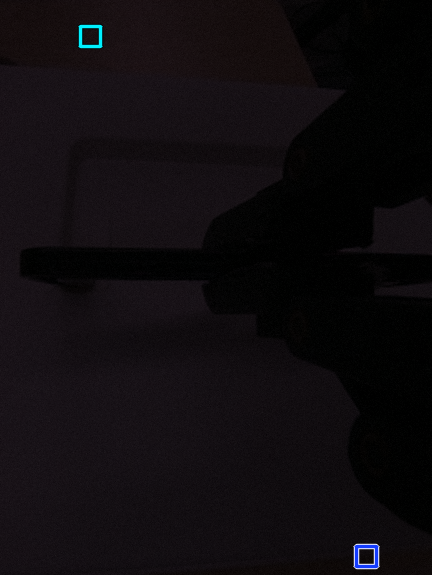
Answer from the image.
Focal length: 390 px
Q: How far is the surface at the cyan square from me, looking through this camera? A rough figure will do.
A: 314 mm.
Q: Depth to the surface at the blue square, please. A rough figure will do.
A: 197 mm.
